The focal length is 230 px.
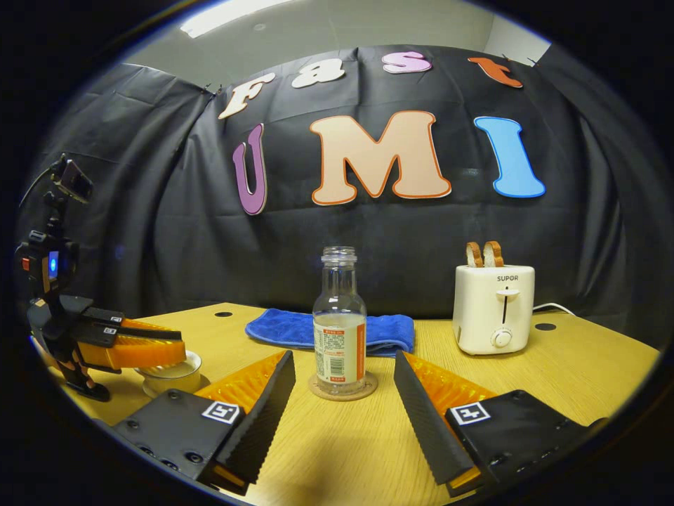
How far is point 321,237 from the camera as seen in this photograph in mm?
609

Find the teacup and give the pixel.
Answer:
(171, 377)

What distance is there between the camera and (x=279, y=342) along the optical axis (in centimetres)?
38.8

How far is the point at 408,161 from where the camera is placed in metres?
0.518

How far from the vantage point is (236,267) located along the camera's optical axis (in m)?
0.716

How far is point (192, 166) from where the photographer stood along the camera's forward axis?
0.755 metres

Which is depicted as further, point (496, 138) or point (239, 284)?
point (239, 284)

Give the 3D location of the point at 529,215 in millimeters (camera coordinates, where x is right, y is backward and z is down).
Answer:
(493, -413, -116)

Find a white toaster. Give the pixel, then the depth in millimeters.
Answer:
(494, 308), 268 millimeters

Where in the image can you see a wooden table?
(554,358)

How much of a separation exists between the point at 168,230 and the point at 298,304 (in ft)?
2.244

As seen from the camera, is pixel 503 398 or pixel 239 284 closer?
pixel 503 398

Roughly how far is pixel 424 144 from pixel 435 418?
631 mm

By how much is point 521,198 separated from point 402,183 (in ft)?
1.080

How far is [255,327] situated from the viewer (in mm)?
422

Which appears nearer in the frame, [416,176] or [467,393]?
[467,393]

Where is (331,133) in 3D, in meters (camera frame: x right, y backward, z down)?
(-0.024, -0.584, -0.407)

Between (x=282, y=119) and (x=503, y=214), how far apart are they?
2.555ft

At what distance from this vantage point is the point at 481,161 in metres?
0.453

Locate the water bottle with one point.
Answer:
(339, 323)

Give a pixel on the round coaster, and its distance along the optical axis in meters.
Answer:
[345, 396], 0.228 meters

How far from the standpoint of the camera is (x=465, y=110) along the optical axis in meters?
0.455
